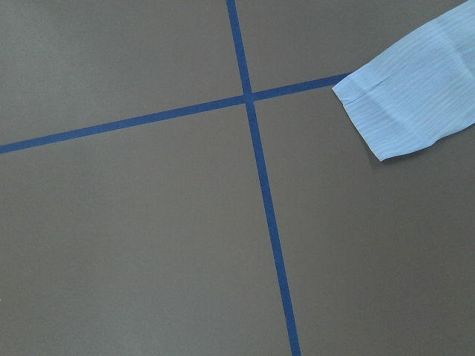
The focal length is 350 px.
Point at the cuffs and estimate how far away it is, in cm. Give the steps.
Location: (413, 103)
Edges: (400, 39), (453, 133)
Span in pixels = √((453 − 400)² + (133 − 39)²) = 108 px
True span ≈ 11.8 cm
Distance = focal length × true span / span in pixels = 350 × 11.8 / 108 = 38.2 cm
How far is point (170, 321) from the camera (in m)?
0.391
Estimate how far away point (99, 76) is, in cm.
41.3
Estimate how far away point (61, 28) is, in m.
0.421
